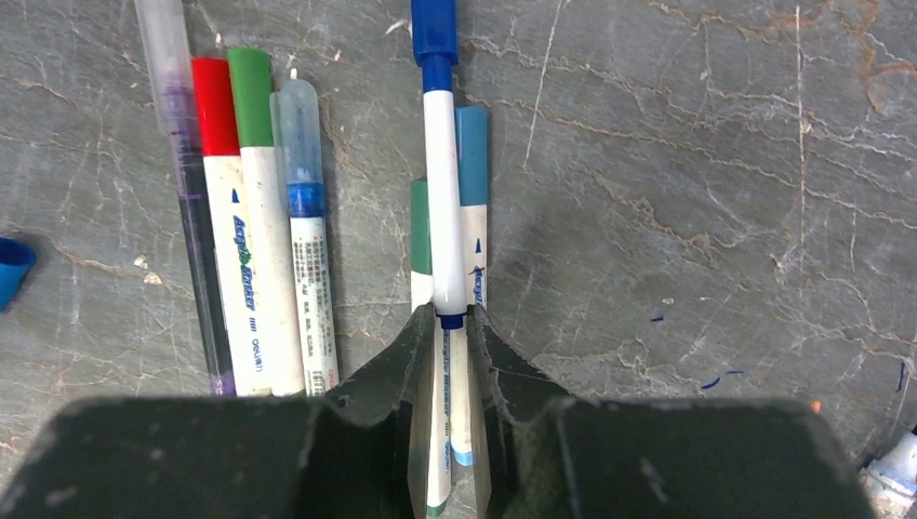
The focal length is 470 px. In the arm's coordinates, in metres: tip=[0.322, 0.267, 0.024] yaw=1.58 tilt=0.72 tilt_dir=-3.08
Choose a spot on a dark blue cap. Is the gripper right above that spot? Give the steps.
Dark blue cap: pixel (430, 54)
Going straight down, the gripper lands at: (451, 313)
Error right in the image ~ -0.006 m
Error up in the image ~ 0.079 m
Image right, in the arm's axes = (cos(yaw), sin(yaw)) = (cos(1.58), sin(1.58)) = (-0.009, 1.000)
Image up, in the arm's axes = (-sin(yaw), cos(yaw)) = (-1.000, -0.009)
Move = error right * image right + error up * image up = -0.006 * (-0.009, 1.000) + 0.079 * (-1.000, -0.009) = (-0.079, -0.007) m
Target = tip + move = (0.322, 0.267) + (-0.079, -0.007) = (0.243, 0.260) m
Length of the move = sqrt((-0.079)**2 + (-0.007)**2) = 0.079 m
Lined up (within 0.02 m)? 0.079 >= 0.02, so no
